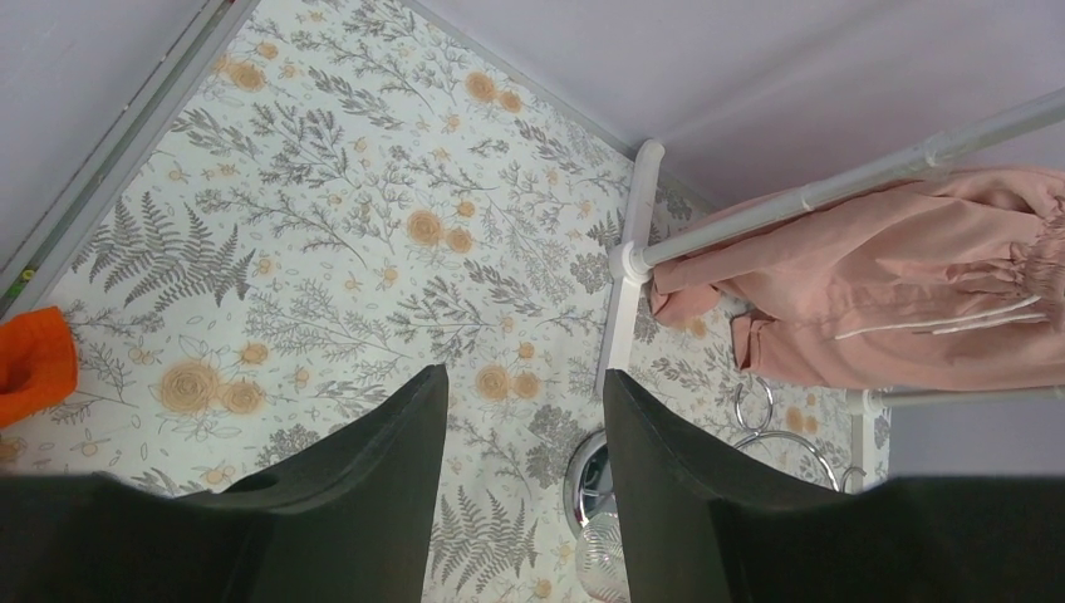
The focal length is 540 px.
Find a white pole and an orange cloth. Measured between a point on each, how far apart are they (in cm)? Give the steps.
White pole: at (1040, 112), depth ≈ 35.1 cm
Orange cloth: at (38, 357), depth ≈ 39.4 cm
Gap across the image ≈ 71.7 cm
Depth gap = 39.4 − 35.1 = 4.3 cm
Distance = √(gap across the image² + depth gap²) = √(71.7² + 4.3²) = 71.8 cm
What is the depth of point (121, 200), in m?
0.45
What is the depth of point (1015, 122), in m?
0.36
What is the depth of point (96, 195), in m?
0.45
